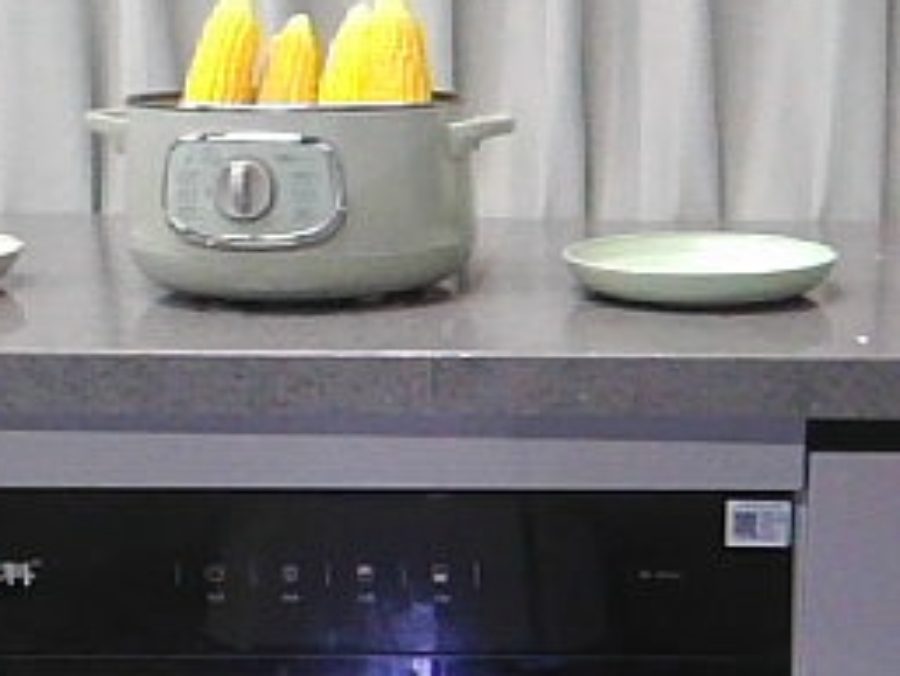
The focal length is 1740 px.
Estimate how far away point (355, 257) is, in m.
1.138
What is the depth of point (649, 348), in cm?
104.9
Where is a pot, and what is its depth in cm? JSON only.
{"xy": [253, 204], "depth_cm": 110.8}
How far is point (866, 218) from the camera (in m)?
1.637
